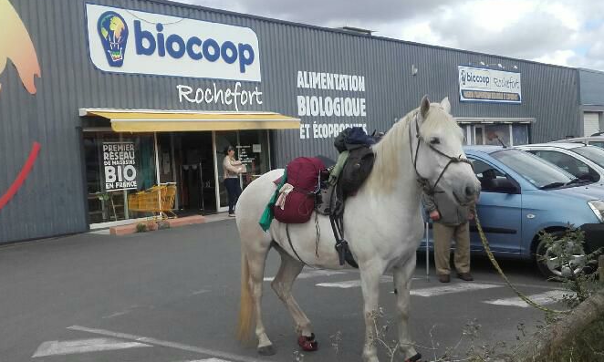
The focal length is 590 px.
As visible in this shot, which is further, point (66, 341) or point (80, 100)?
point (80, 100)

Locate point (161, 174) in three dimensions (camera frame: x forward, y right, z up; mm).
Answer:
(16974, -3987, 182)

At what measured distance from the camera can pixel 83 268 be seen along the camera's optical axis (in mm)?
9993

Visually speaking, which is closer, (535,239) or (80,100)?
(535,239)

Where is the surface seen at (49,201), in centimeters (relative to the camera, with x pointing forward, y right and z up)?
(1379, -581, -48)

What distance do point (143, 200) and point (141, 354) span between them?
10183mm

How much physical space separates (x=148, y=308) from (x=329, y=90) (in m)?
15.1

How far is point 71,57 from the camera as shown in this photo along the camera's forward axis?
14302mm

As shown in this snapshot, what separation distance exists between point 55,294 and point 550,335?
22.8 feet

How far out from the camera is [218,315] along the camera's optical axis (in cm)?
663

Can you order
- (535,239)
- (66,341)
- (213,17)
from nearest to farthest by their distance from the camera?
(66,341) < (535,239) < (213,17)

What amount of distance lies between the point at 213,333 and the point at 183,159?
1234cm

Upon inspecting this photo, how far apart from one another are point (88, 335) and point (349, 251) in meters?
3.21

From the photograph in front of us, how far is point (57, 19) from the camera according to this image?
14.0m

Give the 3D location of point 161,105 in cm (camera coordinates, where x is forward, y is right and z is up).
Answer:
(1605, -380, 204)

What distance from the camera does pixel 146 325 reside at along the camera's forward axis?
253 inches

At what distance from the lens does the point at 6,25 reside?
13180 mm

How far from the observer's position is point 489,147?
8951 millimetres

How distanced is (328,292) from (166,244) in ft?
18.3

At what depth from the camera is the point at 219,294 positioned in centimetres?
771

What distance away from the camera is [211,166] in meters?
17.8

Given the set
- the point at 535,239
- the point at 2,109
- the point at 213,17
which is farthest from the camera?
the point at 213,17

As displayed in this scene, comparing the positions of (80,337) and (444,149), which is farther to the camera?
(80,337)
